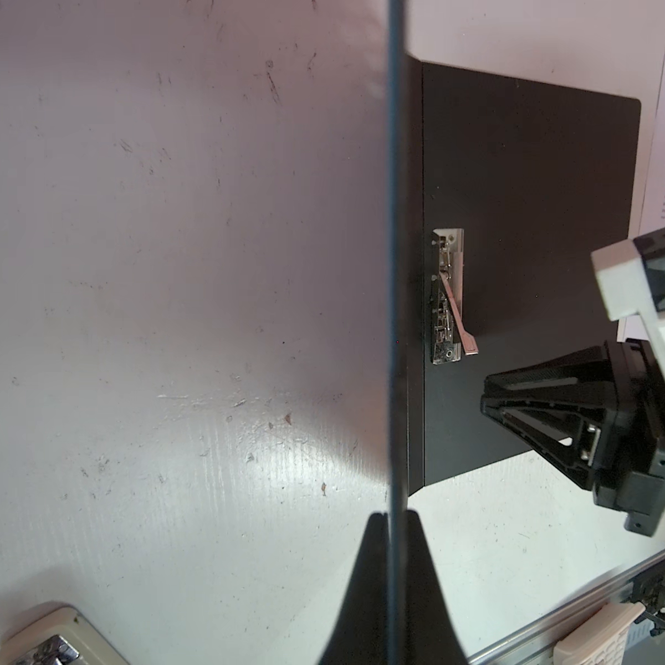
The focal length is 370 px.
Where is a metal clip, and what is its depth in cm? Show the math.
Position in the image: (453, 342)
Edge pixels: (452, 228), (455, 360)
Apparent span = sqrt((455 - 452)**2 + (360 - 228)**2) = 132 px
Real span ~ 10.0 cm
Distance = focal length * real span / apparent span = 370 * 10.0 / 132 = 28.0 cm
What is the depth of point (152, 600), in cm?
24.6
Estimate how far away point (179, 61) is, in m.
0.199
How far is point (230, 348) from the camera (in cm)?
23.7
